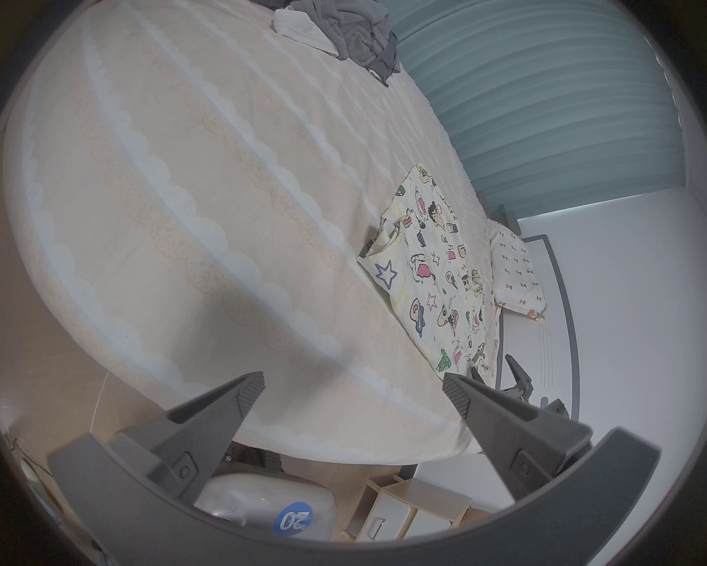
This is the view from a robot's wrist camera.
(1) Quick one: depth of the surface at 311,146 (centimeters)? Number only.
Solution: 16.2
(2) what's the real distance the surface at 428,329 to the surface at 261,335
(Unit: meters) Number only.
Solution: 0.218
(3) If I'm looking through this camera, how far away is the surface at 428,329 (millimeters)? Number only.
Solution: 253
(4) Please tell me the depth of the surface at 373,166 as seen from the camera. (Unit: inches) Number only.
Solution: 9.1
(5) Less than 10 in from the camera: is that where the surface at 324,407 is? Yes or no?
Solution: Yes
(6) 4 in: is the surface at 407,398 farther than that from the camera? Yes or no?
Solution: Yes
